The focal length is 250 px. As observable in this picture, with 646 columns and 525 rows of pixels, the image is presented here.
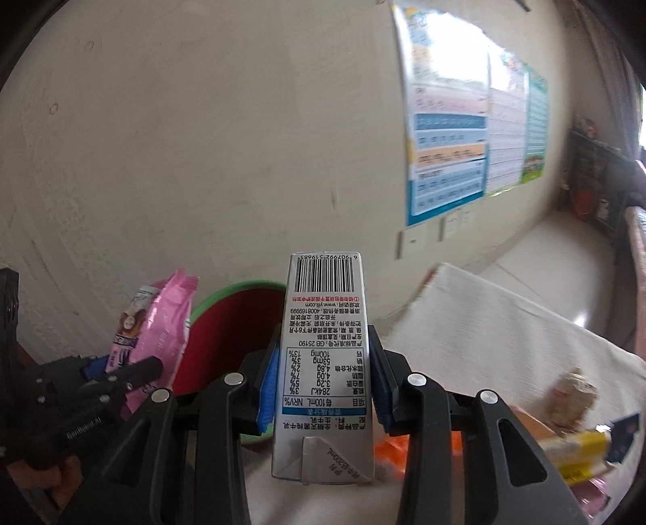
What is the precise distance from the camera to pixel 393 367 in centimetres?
8.4

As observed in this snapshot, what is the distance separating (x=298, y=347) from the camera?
0.10 metres

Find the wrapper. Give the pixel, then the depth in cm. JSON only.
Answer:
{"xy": [162, 323], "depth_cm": 16.4}

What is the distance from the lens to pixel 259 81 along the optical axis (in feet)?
0.94

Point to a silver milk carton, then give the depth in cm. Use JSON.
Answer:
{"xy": [323, 363], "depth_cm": 9.4}

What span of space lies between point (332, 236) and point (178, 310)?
1.246ft

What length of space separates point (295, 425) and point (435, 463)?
0.179 ft

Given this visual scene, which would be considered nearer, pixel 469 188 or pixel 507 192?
pixel 469 188

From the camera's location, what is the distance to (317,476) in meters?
0.07

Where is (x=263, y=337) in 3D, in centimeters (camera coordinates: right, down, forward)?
(-10.9, 11.7, 42.4)

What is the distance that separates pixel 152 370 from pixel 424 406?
17.8 centimetres

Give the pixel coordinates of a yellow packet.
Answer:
(577, 448)

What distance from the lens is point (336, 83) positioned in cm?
33.8

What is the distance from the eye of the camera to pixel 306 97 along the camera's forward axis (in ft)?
1.10

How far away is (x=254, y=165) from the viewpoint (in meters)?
0.36

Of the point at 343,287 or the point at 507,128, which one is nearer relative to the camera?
the point at 343,287

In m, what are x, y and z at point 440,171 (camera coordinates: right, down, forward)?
(0.301, -0.261, 0.556)

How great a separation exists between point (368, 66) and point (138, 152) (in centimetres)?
41.9

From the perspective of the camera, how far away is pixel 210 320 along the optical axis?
0.37 metres

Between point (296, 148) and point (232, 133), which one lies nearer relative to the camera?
point (232, 133)

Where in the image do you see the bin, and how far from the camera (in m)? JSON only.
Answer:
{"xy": [226, 297], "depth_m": 0.371}
